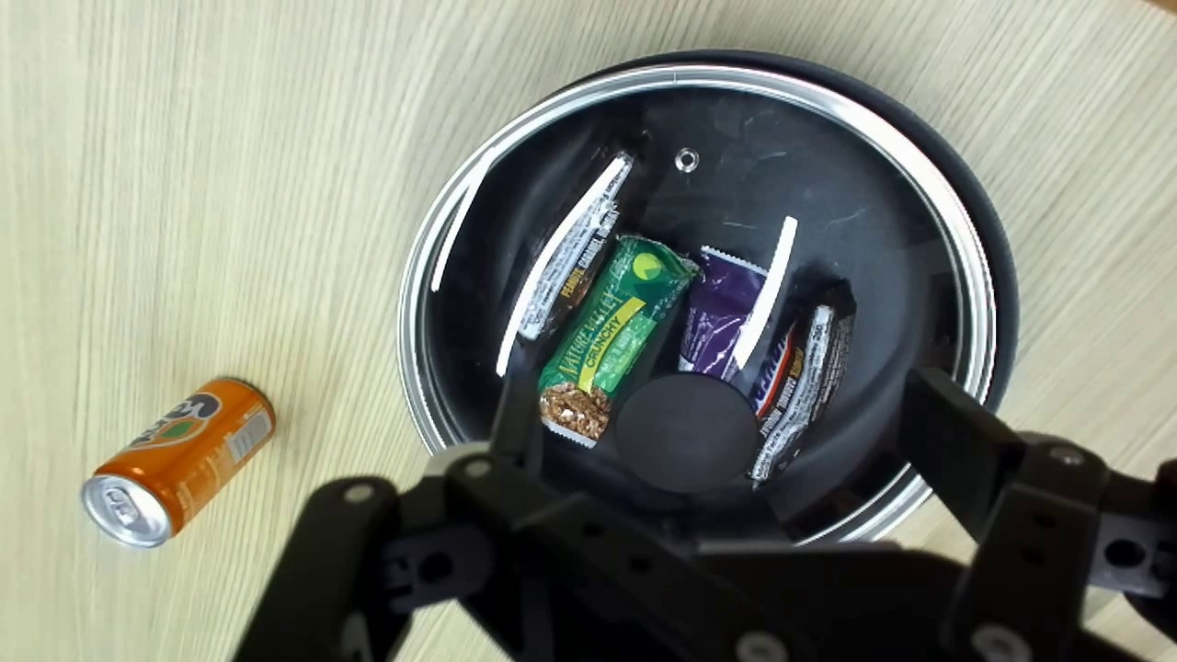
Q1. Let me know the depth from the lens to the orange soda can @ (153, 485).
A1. 37.1 cm

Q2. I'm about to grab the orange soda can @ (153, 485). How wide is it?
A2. 5.6 cm

